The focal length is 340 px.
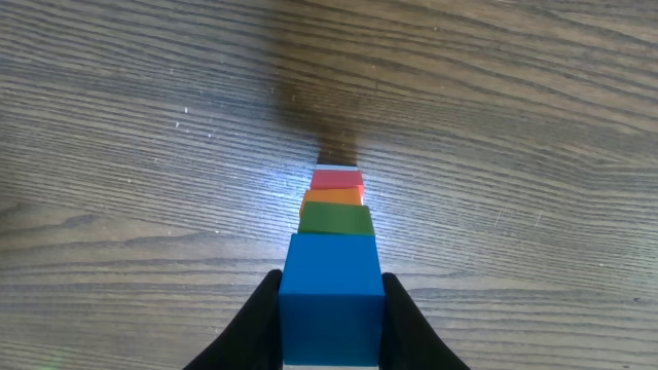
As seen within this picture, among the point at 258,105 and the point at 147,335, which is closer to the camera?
the point at 258,105

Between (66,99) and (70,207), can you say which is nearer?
(66,99)

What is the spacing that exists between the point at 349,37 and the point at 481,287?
0.620 feet

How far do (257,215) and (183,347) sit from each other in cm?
13.3

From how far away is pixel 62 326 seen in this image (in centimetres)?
25.9

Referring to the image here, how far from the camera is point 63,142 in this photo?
0.21m

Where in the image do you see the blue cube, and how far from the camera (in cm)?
(331, 319), 8.2 cm

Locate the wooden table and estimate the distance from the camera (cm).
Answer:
(124, 122), 20.6 cm

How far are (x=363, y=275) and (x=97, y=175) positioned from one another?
0.21 meters

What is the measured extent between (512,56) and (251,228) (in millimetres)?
190

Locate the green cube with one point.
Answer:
(336, 218)

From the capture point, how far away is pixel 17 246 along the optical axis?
236 mm

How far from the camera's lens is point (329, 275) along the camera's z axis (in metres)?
0.09

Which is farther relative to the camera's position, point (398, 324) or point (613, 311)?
point (613, 311)

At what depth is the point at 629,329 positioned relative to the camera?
0.24 m

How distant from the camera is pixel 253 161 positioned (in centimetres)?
21.2

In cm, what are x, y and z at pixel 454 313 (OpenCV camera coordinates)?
(9.2, 9.2, 24.5)

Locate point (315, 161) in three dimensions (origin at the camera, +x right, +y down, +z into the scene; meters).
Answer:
(-0.009, -0.017, 0.211)

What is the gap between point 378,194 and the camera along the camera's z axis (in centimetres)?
21.6

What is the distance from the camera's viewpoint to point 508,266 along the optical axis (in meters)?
0.23
